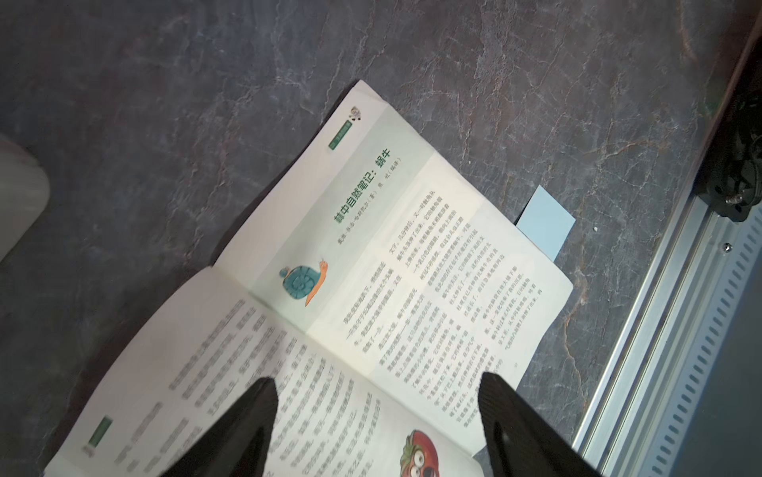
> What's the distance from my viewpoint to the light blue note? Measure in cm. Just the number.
25.0
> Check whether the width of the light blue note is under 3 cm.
No
